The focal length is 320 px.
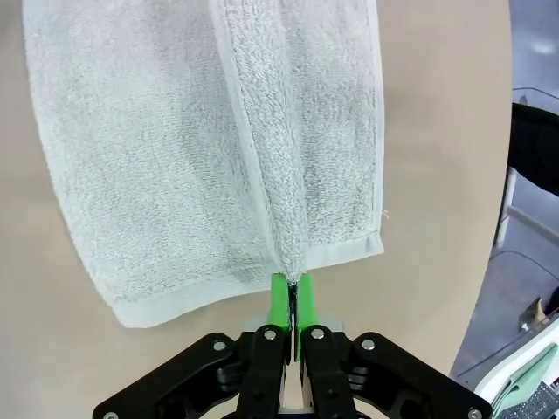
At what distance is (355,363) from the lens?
0.096 m

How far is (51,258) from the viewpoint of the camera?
0.529ft

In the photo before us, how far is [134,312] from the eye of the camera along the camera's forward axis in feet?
0.624

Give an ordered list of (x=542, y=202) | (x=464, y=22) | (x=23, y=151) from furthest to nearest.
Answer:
(x=542, y=202)
(x=464, y=22)
(x=23, y=151)

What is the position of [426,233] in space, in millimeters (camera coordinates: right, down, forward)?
(110, 13, 223)

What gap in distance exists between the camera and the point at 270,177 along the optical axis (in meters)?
0.132

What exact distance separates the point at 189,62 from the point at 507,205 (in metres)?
1.859

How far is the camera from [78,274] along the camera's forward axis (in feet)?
0.557

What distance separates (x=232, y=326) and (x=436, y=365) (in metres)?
0.264

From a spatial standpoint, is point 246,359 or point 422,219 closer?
point 246,359

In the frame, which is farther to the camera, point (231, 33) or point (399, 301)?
point (399, 301)

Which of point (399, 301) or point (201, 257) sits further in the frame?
point (399, 301)

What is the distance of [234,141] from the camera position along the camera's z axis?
0.532 feet

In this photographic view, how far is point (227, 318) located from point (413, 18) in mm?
230

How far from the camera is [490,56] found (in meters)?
0.176

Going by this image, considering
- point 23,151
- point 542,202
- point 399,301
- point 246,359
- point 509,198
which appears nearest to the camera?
point 246,359

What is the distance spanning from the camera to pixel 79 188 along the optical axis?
5.92 inches

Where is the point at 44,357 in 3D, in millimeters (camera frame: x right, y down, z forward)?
(-194, 116, 189)

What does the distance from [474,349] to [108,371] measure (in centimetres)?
269.1

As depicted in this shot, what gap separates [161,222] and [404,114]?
6.25 inches

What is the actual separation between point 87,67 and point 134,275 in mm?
124

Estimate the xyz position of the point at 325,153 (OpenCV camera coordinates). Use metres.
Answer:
(0.025, -0.036, 0.177)

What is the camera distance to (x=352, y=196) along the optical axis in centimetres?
19.3
